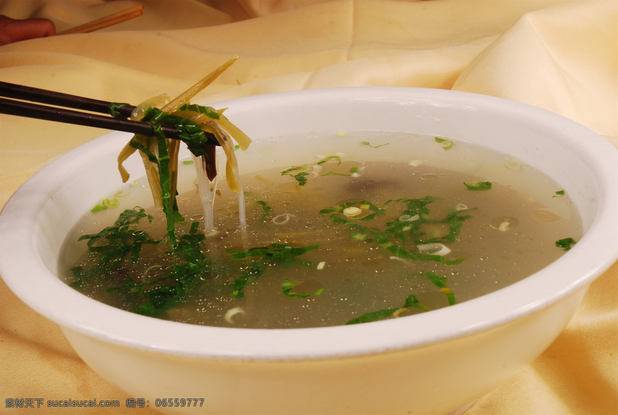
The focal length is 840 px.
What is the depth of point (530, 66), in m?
0.312
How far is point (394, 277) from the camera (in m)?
0.209
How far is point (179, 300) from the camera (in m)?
0.207
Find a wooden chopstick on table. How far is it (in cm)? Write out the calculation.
Position in the image: (105, 21)
Edge pixels: (56, 34), (142, 9)
Span in pixels = √((142 - 56)² + (34 - 9)²) = 90 px
Real span ≈ 5.5 cm
Distance from the camera = focal length × real span / span in pixels = 840 × 5.5 / 90 = 51.3 cm
